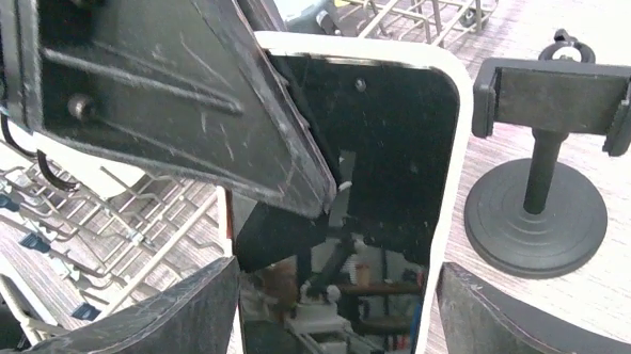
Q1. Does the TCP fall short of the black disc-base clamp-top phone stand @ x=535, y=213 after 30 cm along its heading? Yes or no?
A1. no

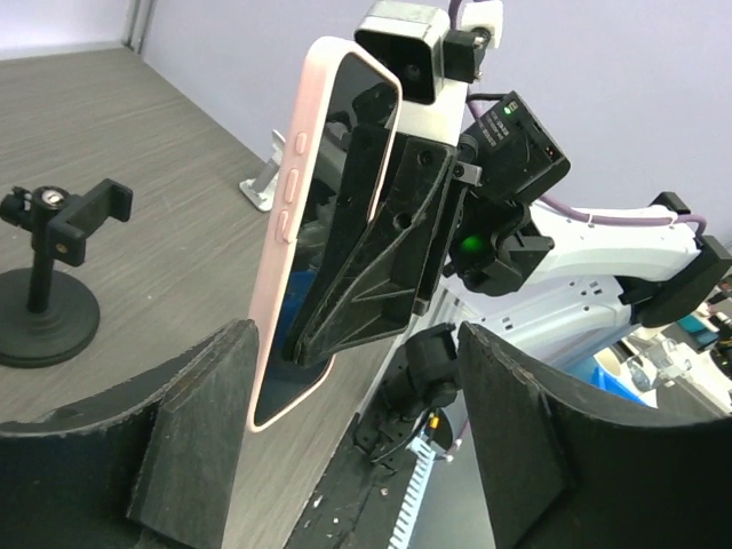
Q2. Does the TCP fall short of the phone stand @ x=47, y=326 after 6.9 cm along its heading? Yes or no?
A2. yes

